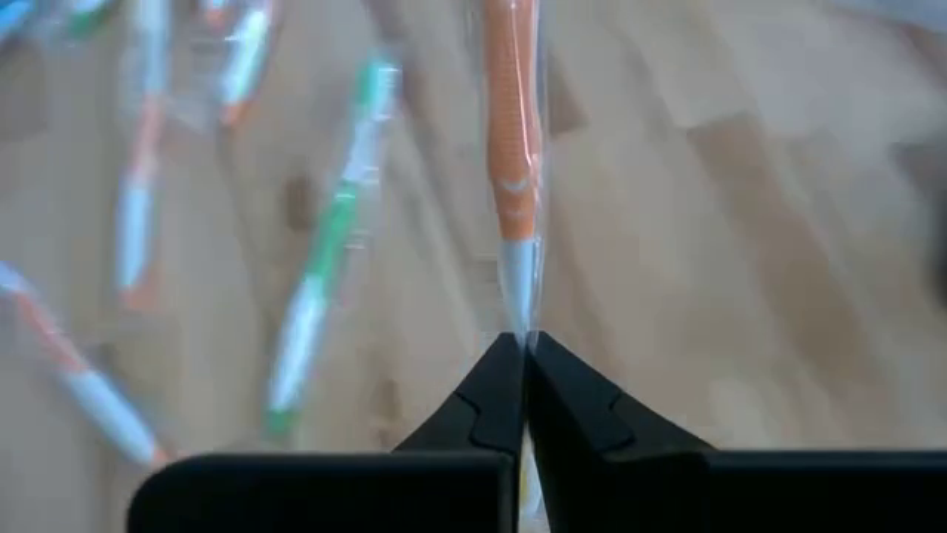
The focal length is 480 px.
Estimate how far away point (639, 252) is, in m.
0.228
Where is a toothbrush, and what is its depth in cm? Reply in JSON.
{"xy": [304, 320], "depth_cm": 21.8}
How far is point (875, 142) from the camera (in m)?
0.240
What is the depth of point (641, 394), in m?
0.210
